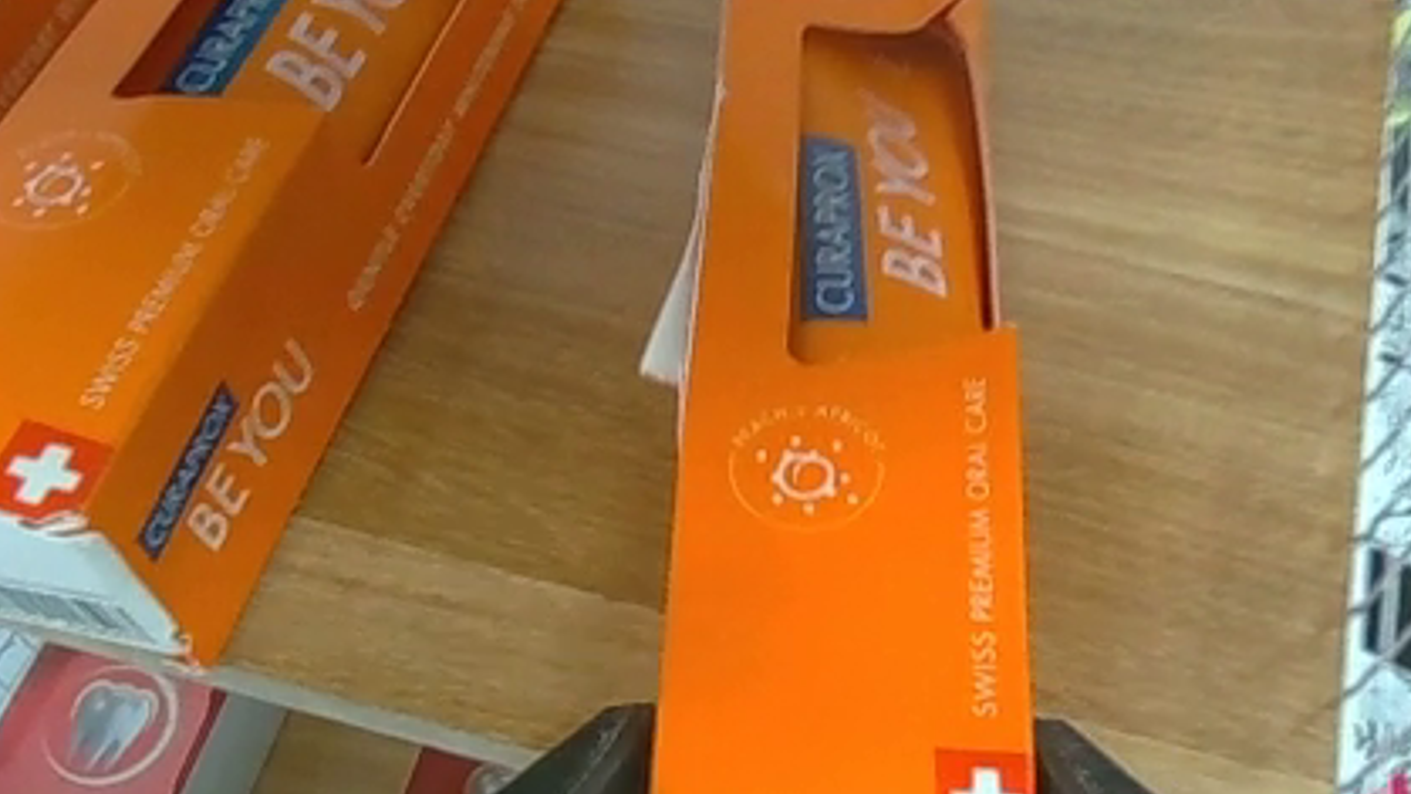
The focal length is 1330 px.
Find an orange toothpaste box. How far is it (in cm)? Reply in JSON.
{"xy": [842, 792], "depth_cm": 12.7}
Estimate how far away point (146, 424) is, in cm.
13.8
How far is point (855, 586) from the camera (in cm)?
13.7
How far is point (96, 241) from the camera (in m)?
0.145
